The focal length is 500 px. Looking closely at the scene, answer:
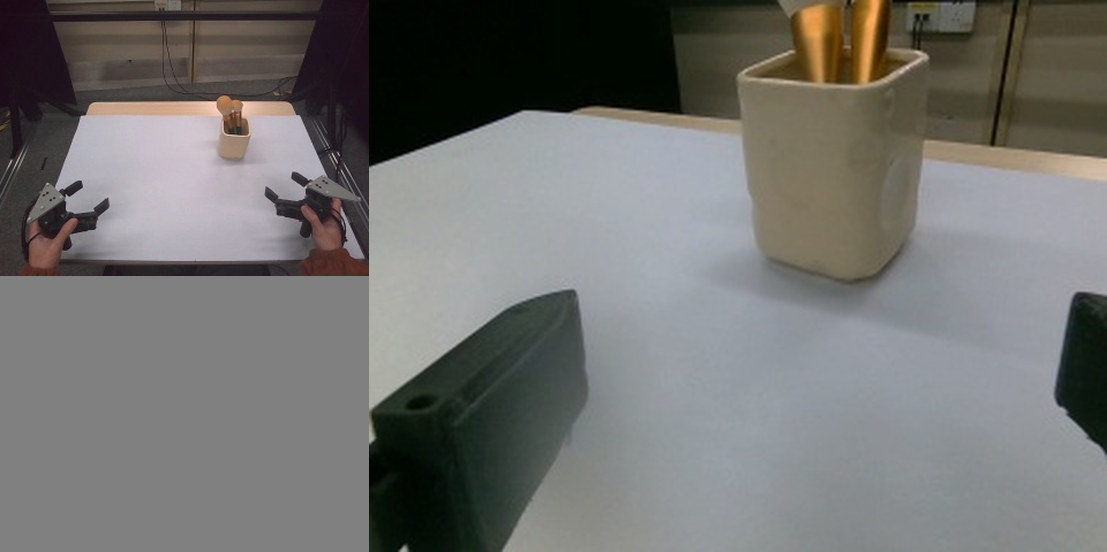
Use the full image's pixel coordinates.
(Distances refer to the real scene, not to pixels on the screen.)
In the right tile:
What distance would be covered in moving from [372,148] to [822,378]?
3.794 feet

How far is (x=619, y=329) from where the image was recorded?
0.882 ft

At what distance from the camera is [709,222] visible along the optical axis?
35.9 centimetres

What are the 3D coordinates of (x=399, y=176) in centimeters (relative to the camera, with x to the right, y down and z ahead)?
(-32.9, -9.8, 51.0)

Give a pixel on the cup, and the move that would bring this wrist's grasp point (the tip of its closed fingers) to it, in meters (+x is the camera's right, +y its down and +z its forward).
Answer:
(833, 155), offset (0.028, -0.065, 0.119)

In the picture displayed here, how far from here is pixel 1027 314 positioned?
0.779 ft

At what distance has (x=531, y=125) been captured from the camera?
2.002 feet

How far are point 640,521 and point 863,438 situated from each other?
88 millimetres

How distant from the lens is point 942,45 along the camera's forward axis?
129.4 centimetres

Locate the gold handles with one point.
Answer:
(841, 36)

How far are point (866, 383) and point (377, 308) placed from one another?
29.1cm

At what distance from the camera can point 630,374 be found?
0.788 feet

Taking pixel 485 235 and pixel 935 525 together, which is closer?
pixel 935 525

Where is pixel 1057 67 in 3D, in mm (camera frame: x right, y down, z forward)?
(804, -526, 1197)

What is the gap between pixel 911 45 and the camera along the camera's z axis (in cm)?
132.8

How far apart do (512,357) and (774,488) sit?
135mm

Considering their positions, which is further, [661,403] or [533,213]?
[533,213]

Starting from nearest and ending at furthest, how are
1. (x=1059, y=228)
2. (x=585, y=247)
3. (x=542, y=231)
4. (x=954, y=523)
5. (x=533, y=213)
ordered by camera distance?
(x=954, y=523) < (x=1059, y=228) < (x=585, y=247) < (x=542, y=231) < (x=533, y=213)

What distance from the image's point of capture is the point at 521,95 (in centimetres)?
121.3
